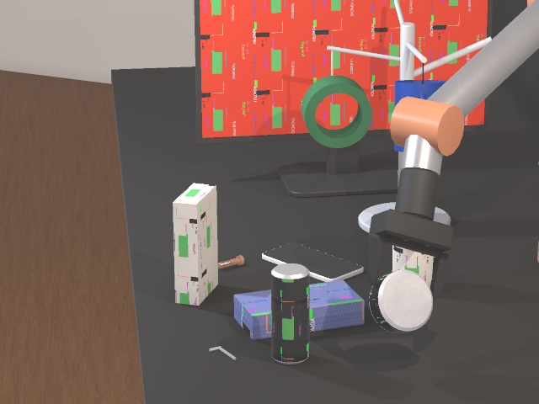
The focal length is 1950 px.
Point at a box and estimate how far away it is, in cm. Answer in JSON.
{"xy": [195, 243], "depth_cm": 289.4}
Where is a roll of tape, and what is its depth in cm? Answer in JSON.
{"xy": [347, 132], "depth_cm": 316.2}
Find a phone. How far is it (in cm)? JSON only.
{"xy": [314, 262], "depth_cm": 307.2}
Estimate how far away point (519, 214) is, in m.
3.299
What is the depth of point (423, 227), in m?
2.689
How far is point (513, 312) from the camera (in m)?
2.893
